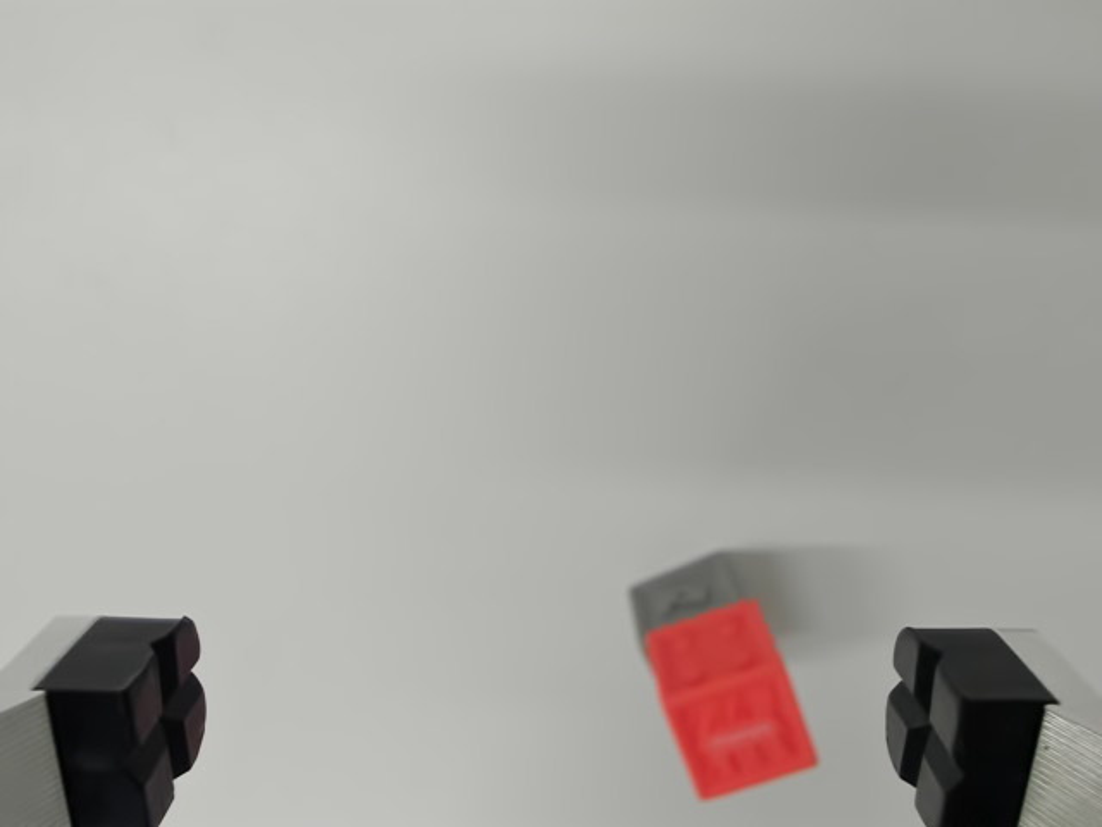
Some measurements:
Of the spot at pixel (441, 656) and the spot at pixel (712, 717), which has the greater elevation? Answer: The spot at pixel (712, 717).
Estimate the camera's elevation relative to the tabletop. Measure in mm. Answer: 416 mm.
